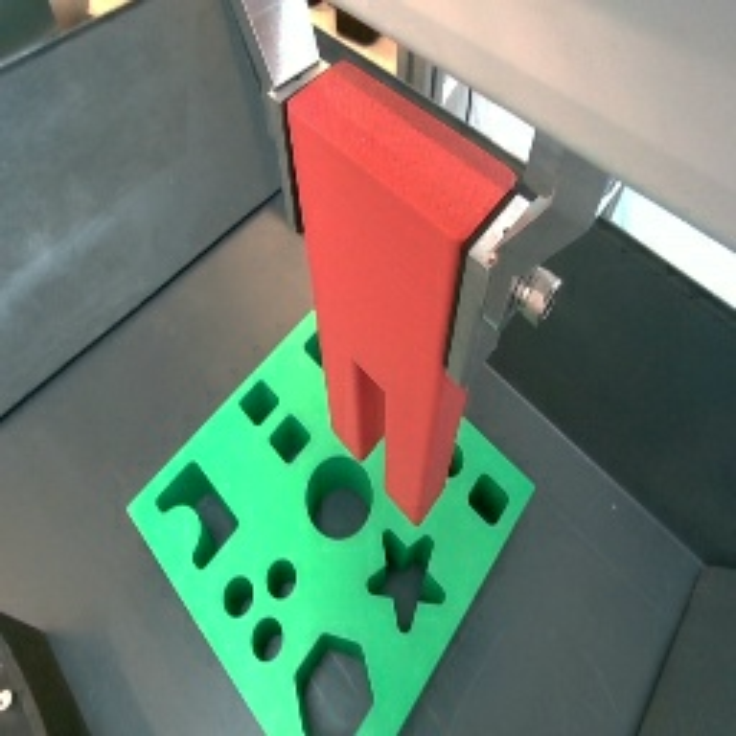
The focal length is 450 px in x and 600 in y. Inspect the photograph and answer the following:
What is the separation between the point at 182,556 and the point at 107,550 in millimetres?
100

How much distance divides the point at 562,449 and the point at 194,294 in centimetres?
40.8

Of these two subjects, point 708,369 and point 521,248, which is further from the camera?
point 708,369

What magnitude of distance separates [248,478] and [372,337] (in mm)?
239

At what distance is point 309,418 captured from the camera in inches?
15.10

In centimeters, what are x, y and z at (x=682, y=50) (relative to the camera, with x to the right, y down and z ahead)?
(4.1, -3.1, 5.7)

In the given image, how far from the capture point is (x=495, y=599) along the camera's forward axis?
1.209ft

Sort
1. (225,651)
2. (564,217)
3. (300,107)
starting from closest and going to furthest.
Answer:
(564,217) → (300,107) → (225,651)

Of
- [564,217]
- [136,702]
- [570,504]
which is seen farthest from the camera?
[570,504]

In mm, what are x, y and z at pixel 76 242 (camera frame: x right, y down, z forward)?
(-294, -97, 461)

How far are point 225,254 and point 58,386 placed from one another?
0.20m

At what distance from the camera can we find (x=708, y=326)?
312 mm

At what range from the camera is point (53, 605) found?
36.5 cm

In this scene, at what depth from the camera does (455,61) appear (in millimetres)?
81

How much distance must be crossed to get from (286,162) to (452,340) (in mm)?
67

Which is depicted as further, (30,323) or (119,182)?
(119,182)

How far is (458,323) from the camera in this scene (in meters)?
0.12

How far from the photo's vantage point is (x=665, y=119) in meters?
0.06

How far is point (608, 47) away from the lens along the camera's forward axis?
0.205 feet

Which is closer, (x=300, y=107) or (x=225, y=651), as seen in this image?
(x=300, y=107)

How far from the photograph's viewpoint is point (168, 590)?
0.37 meters

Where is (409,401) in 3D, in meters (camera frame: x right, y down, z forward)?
(0.017, 0.009, 0.156)
